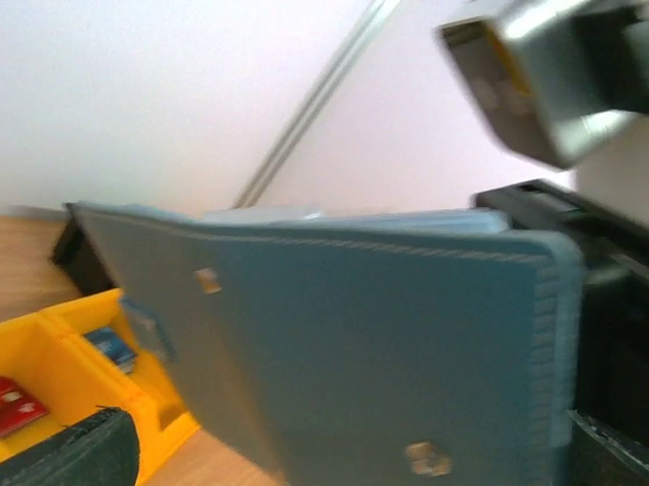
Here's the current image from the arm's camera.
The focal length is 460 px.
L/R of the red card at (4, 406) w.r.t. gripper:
left
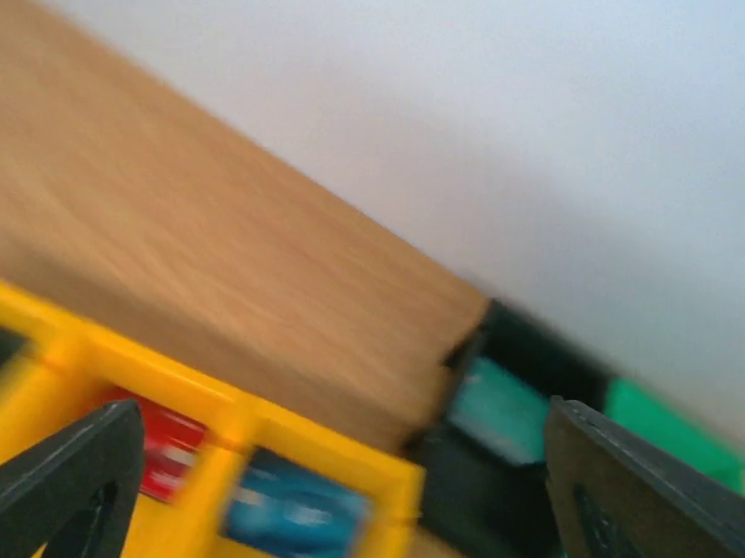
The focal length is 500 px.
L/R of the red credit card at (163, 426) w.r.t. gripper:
left
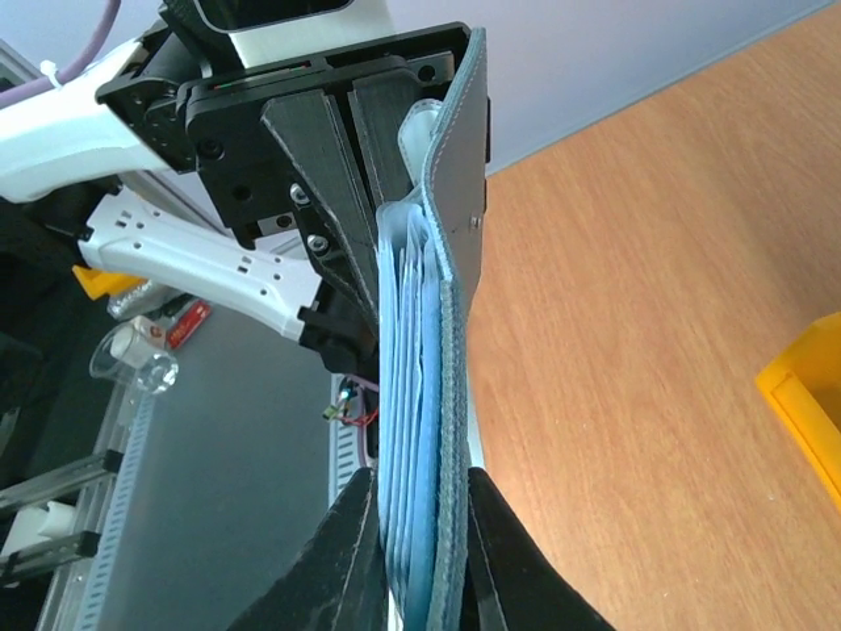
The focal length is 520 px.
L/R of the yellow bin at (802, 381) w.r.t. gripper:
right
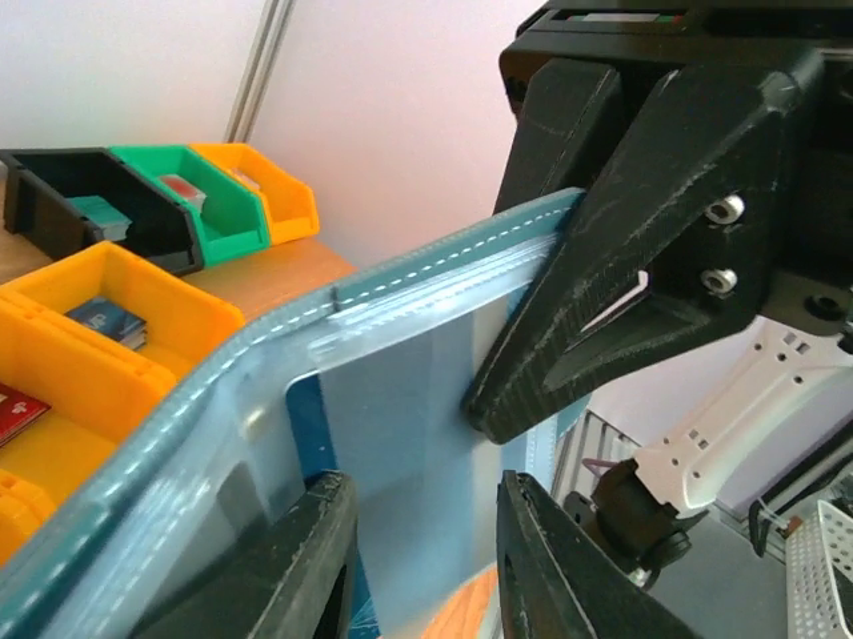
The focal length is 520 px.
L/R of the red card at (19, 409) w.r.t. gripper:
left
